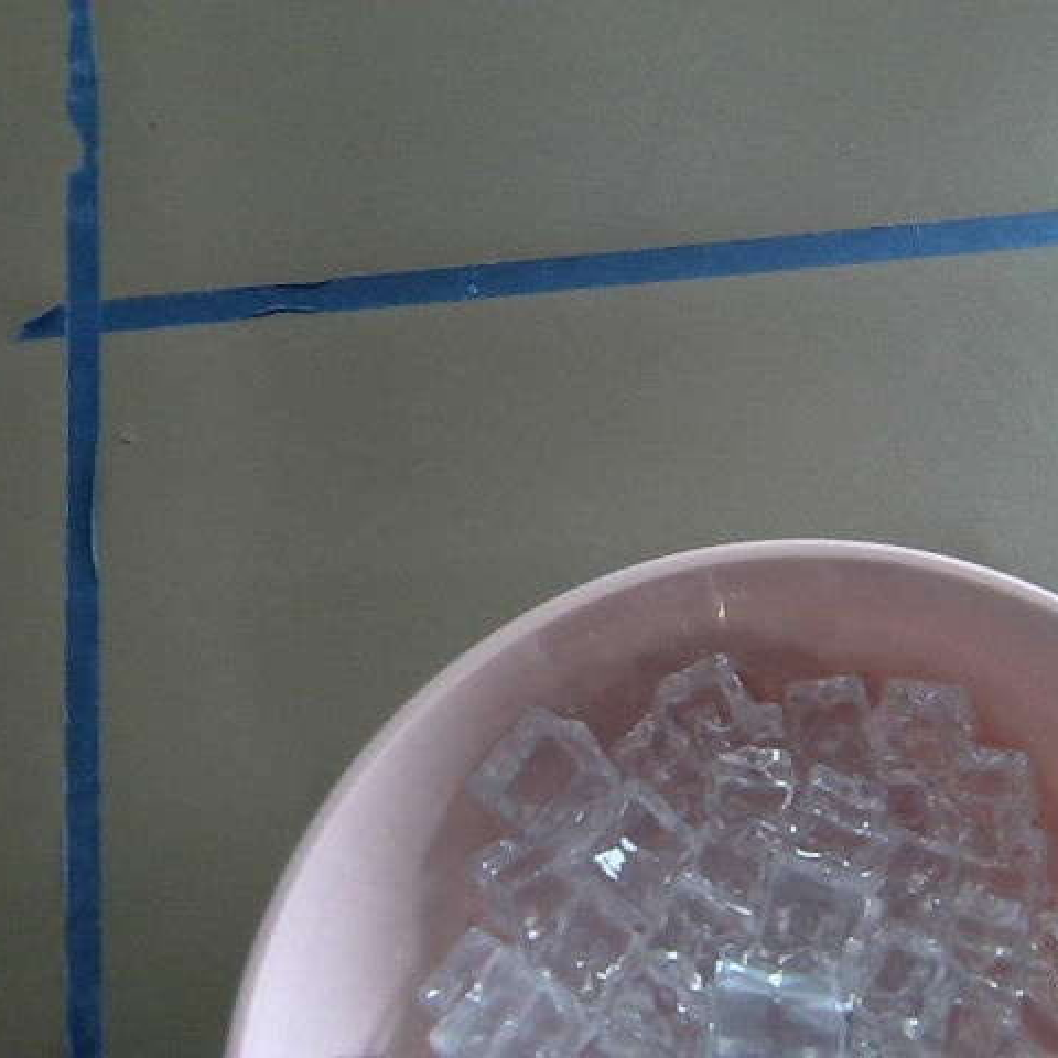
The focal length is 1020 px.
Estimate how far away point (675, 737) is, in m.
0.241
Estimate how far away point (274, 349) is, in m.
0.296
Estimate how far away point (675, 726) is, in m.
0.241
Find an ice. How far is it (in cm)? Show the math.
Pixel: (774, 1012)
Edge pixels: (713, 1009), (845, 1009)
Span in the image = 845 - 713 = 132 px
Actual span ~ 2.9 cm
Distance from the camera = focal length * actual span / span in the image = 1020 * 2.9 / 132 = 22.4 cm
